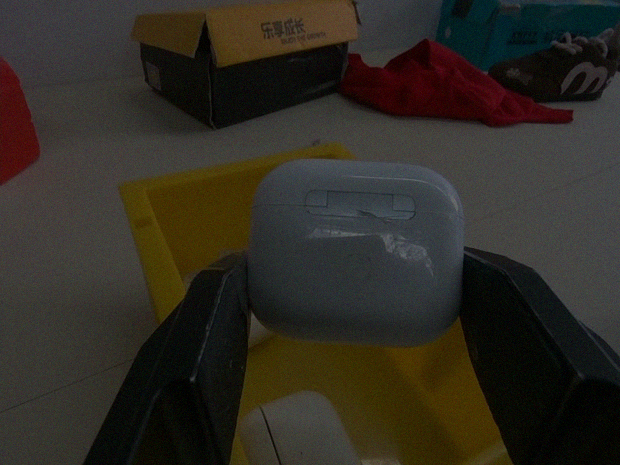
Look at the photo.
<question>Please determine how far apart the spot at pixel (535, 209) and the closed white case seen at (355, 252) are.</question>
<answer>roughly 31.0 cm</answer>
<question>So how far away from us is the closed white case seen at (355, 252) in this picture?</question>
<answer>Depth: 8.8 cm.</answer>
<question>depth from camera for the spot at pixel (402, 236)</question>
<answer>Roughly 8.8 cm.</answer>
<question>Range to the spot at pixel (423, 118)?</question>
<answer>Roughly 47.4 cm.</answer>
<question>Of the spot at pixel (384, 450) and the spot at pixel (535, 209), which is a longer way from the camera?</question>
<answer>The spot at pixel (535, 209) is deeper.</answer>
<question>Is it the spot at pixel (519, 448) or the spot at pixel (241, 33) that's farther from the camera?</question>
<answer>That's the spot at pixel (241, 33).</answer>
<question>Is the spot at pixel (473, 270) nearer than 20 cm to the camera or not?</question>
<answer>yep</answer>
